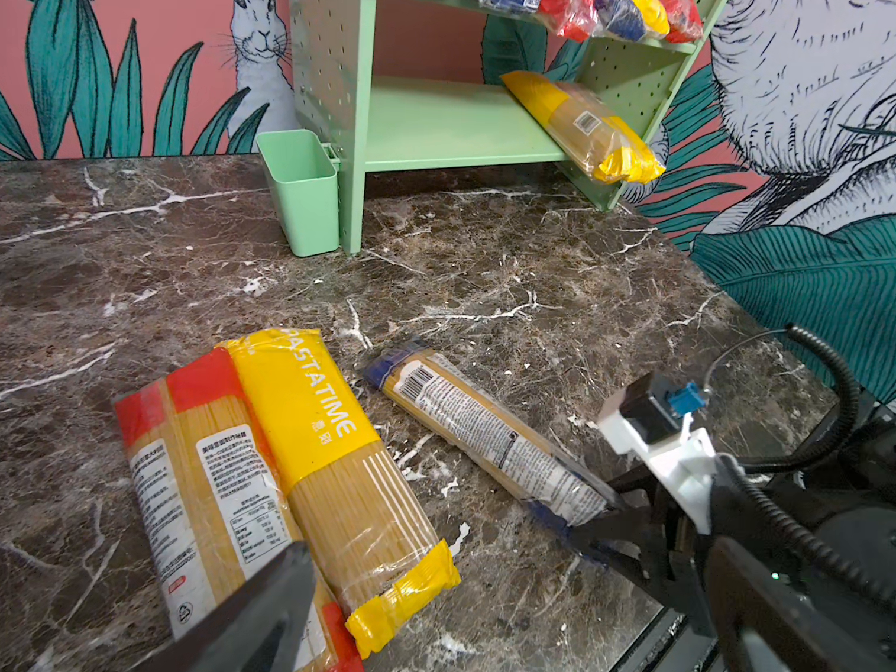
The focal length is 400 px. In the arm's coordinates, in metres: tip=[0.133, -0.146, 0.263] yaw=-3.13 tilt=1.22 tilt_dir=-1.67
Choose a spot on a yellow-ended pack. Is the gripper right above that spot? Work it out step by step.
Yellow-ended pack: at (382, 556)
Spot straight below the gripper: (389, 670)
Error right in the picture ≈ -0.018 m
Error up in the picture ≈ 0.058 m
Picture right, in the arm's axes = (cos(yaw), sin(yaw)) = (cos(-3.13), sin(-3.13)) = (-1.000, -0.012)
Picture up, in the arm's axes = (-sin(yaw), cos(yaw)) = (0.012, -1.000)
Move = error right × picture right + error up × picture up = -0.018 × (-1.000, -0.012) + 0.058 × (0.012, -1.000) = (0.019, -0.058) m
Goal = tip + move = (0.133, -0.146) + (0.019, -0.058) = (0.152, -0.204) m
Length of the move = √(0.019² + (-0.058)²) = 0.061 m
Lined up (within 0.02 m)? 0.061 ≥ 0.02, so no
